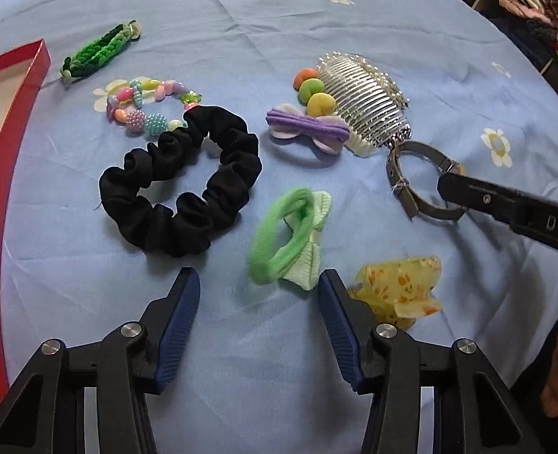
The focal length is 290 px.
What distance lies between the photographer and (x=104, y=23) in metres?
0.197

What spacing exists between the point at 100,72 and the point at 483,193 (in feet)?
0.925

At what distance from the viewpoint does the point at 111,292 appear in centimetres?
11.0

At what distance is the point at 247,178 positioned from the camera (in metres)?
0.137

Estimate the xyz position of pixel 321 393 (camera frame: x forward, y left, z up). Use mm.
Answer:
(108, -19, -72)

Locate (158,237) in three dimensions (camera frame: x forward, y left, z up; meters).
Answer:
(0.114, 0.051, -0.005)

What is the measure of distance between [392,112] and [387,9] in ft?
1.009

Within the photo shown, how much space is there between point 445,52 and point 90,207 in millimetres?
447

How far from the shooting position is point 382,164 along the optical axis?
0.573ft

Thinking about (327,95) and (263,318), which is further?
(327,95)

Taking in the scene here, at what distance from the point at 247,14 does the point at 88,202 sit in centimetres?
24.4

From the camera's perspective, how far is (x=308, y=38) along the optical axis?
0.234 meters

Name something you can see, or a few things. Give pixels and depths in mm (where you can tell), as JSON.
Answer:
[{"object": "green hair tie", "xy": [286, 235]}, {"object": "bracelet", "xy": [146, 106]}, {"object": "black scrunchie", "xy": [178, 180], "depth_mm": 143}]

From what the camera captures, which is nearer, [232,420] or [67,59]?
[232,420]

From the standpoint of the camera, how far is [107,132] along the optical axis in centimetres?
14.7

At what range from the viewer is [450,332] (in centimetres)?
12.8

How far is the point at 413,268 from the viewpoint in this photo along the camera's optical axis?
118 mm

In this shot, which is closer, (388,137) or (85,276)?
(85,276)
